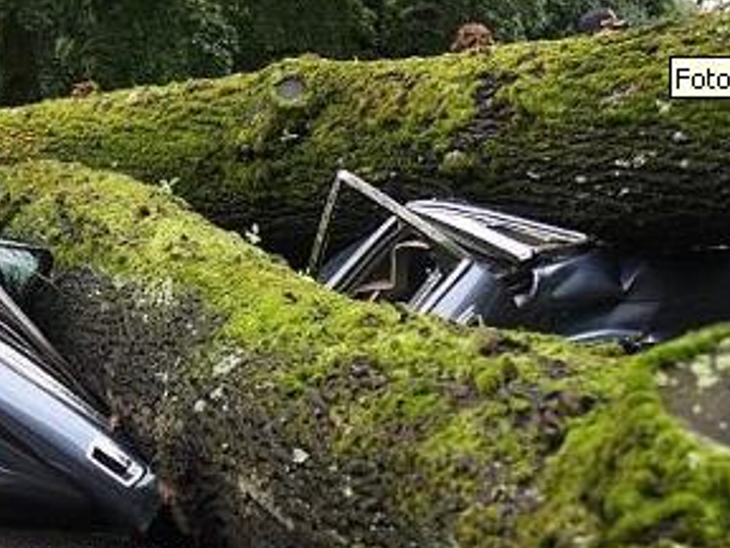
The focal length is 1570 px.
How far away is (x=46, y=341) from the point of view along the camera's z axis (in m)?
5.18

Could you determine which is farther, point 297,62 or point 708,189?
point 297,62

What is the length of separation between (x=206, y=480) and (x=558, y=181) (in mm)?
1809

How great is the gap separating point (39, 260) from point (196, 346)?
167cm

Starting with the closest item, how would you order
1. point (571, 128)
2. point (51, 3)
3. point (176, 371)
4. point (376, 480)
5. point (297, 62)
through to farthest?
point (376, 480), point (176, 371), point (571, 128), point (297, 62), point (51, 3)

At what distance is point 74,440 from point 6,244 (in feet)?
4.32

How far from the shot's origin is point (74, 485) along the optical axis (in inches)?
174

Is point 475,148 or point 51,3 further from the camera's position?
point 51,3

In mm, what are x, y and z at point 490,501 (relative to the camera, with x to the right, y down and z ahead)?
(181, 329, 2295)

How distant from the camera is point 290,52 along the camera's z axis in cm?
2037

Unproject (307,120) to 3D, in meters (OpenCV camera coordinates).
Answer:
(-0.22, -0.59, 6.12)

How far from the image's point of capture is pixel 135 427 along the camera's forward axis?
4.45m

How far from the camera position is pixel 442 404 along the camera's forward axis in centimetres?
268

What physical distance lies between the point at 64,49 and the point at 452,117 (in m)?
13.7

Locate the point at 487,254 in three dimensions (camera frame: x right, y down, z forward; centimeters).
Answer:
(38, -6, 499)

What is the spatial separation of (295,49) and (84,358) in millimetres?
15715

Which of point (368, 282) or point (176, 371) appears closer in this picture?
point (176, 371)

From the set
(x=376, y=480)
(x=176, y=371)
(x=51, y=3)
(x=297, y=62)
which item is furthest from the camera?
(x=51, y=3)

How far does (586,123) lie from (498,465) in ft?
9.02

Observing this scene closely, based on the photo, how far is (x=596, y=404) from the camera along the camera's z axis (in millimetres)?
2244

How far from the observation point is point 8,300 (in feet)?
16.5

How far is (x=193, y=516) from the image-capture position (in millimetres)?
3965

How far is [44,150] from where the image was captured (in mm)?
7228
